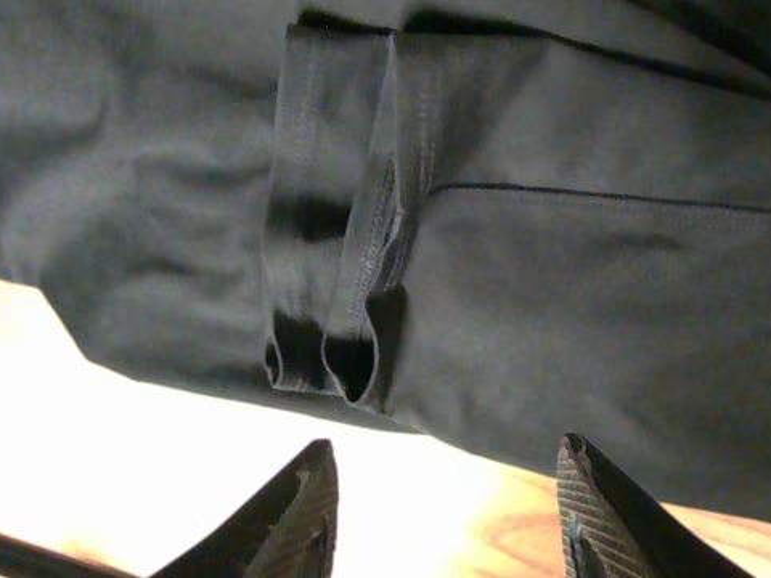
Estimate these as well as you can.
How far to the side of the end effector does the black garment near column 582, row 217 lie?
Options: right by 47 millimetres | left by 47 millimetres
right by 47 millimetres
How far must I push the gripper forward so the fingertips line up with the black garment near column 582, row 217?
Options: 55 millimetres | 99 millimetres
99 millimetres
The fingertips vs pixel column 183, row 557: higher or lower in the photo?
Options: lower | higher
higher
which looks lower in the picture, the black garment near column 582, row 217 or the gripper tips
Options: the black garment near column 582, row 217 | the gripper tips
the gripper tips
